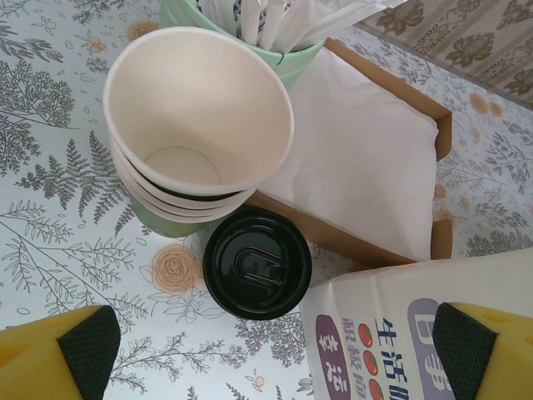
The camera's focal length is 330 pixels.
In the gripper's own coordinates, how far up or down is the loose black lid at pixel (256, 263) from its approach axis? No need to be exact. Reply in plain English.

For the arm to point straight at the loose black lid at pixel (256, 263), its up/down shift in the tool frame is 0.10 meters down.

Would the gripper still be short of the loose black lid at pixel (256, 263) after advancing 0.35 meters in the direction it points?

No

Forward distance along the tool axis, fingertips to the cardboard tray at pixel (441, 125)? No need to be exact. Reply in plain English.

Projected onto the approach axis, the distance from the fingertips to the cardboard tray at pixel (441, 125) comes to 0.32 meters.

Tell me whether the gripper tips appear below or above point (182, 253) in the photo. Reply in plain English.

The gripper tips appear below point (182, 253) in the photo.

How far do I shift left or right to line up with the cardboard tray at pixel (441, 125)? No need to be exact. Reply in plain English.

Laterally, the cardboard tray at pixel (441, 125) lies away from the gripper tips by 0.21 meters to the right.

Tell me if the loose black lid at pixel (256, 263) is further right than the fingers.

No

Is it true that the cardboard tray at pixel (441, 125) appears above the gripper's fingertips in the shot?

Yes.

